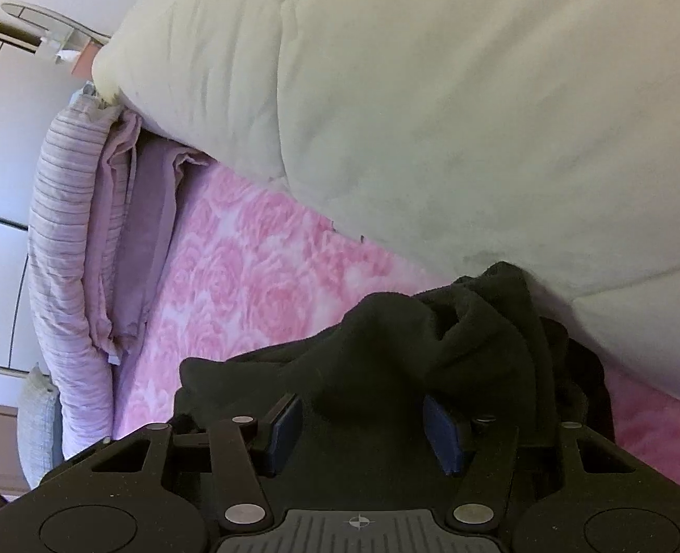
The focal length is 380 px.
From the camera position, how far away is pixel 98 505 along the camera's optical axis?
0.049 m

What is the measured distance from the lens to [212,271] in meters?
0.567

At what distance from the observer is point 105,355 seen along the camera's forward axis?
2.210 feet

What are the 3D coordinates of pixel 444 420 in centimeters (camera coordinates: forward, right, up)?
(9.9, 2.9, -4.0)

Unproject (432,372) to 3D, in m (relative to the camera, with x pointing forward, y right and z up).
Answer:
(0.114, 0.029, -0.029)

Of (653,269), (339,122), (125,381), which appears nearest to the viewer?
(653,269)

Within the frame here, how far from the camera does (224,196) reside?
57.5 cm

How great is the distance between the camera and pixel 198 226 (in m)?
0.622

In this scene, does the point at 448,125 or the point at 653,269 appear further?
the point at 448,125

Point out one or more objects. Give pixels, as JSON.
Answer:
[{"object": "black garment", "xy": [438, 332]}]

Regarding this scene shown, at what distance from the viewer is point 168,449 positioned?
7.4cm

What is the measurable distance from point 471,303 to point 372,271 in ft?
0.817

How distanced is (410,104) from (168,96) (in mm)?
323

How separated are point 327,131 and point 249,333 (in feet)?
1.170

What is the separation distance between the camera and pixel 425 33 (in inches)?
3.92

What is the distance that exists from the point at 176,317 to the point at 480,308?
61.6cm

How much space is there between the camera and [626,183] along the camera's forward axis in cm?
8.0

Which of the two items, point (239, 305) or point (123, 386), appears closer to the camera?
point (239, 305)
